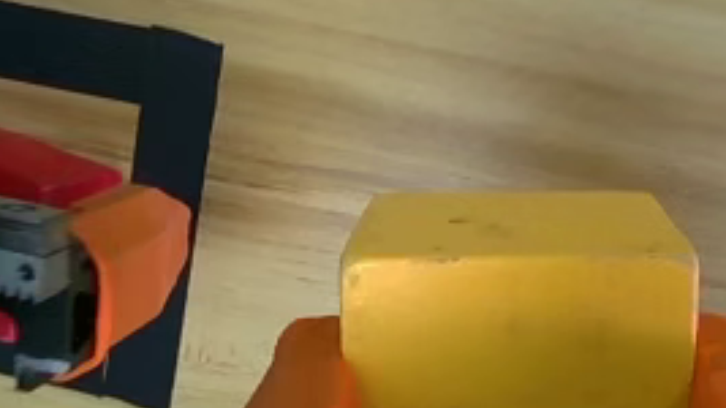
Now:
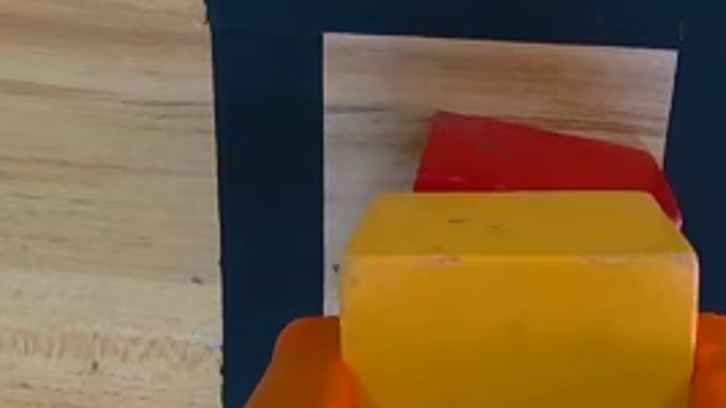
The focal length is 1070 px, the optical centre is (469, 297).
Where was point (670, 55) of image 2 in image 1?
[137, 109]
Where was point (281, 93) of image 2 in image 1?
out of view
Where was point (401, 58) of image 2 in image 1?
out of view
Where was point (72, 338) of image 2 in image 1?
out of view
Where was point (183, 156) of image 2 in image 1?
out of view
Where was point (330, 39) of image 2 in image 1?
out of view
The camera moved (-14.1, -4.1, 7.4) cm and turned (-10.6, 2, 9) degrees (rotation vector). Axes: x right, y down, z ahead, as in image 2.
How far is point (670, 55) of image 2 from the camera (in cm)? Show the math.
Match in image 1: (137, 109)
Lens distortion: small
With the camera's turn undone = (137, 109) rotated by (10.6, -2, -9) degrees = (36, -45)
Parallax in x = 36 − 670 = -634 px
Pixels from centre = 36 − 469 = -433 px
Depth = (focal length × move right − pixels from centre × move ahead) / parallax = (1070 × (-14.1) − (-433) × 7.4) / (-634) = (-15087 − (-3204.2)) / (-634) = -11882.8 / (-634) = 18.7 cm
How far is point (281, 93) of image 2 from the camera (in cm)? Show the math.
Match in image 1: out of view, so can't triangulate
Depth by eye ≈ 19.1 cm
